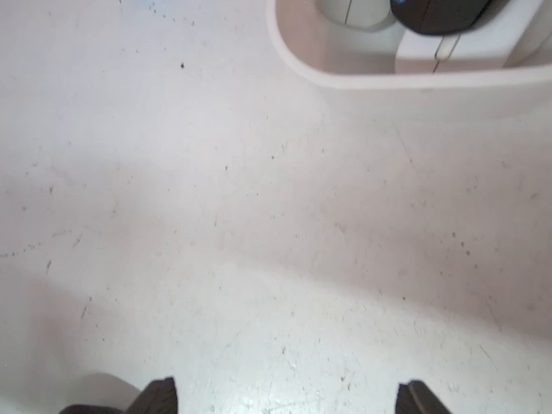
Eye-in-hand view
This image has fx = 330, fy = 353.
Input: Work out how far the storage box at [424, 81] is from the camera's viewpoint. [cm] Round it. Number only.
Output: 14
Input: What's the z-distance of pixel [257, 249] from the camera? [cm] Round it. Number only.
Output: 23
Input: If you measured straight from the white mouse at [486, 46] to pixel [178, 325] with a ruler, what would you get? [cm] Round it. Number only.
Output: 25
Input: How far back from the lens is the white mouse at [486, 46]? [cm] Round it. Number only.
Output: 17
